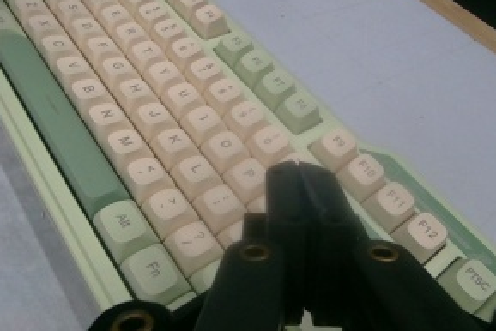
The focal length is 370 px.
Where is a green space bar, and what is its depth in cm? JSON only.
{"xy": [96, 187], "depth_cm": 15.0}
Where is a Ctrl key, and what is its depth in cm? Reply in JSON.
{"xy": [157, 282], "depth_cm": 13.3}
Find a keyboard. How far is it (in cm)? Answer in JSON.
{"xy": [153, 110], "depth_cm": 17.8}
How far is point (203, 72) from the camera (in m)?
0.195
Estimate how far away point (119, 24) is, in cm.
21.2
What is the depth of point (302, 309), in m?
0.083
